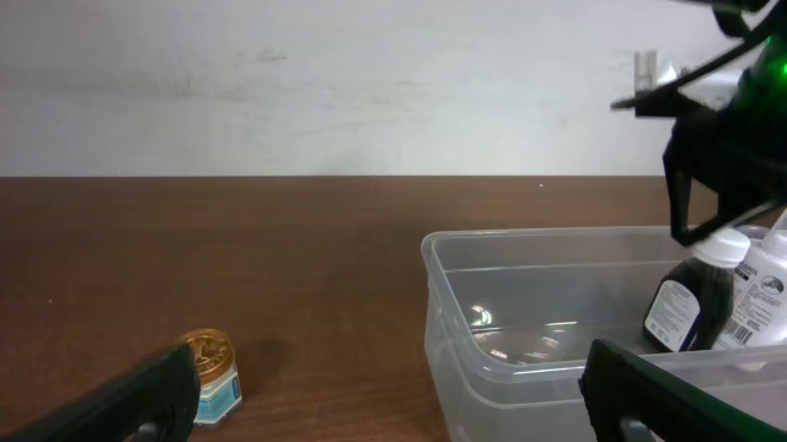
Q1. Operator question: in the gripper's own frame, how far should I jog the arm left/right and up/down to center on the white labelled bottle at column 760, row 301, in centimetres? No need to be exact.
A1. right: 28 centimetres; down: 12 centimetres

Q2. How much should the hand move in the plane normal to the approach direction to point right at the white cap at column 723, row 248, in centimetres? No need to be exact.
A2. right: 24 centimetres; down: 7 centimetres

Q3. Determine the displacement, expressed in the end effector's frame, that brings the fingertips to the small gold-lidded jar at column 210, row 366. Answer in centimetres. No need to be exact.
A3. left: 11 centimetres; down: 11 centimetres; forward: 11 centimetres

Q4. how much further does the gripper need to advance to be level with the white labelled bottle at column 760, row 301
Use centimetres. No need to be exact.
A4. 18 centimetres

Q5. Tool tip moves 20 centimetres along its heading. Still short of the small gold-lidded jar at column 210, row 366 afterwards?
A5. no

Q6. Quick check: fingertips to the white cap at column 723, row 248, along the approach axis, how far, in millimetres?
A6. 178 millimetres

